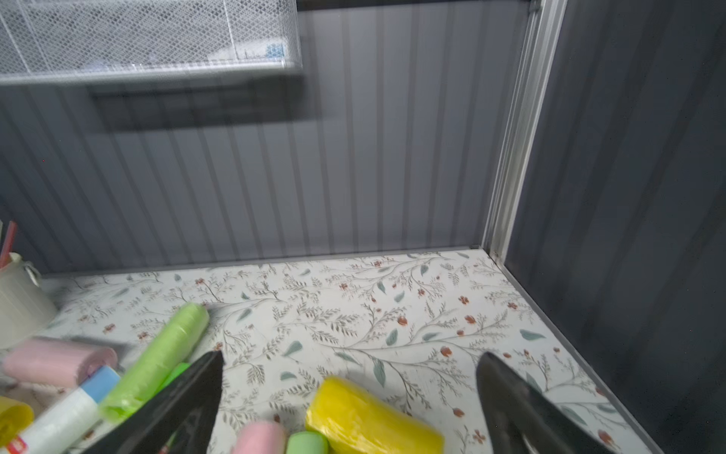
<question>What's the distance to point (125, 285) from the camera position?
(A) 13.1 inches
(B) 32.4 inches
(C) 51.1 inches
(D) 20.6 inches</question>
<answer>(D)</answer>
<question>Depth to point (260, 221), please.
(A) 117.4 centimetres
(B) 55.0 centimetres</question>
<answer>(B)</answer>
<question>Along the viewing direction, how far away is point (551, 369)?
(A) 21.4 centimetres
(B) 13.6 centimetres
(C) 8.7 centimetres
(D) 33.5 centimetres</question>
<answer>(D)</answer>
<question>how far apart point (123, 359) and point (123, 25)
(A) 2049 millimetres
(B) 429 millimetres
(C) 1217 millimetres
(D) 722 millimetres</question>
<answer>(B)</answer>
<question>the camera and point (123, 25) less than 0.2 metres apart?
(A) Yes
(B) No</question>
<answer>(B)</answer>
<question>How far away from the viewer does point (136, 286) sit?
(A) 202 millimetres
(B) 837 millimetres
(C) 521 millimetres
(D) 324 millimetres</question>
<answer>(C)</answer>
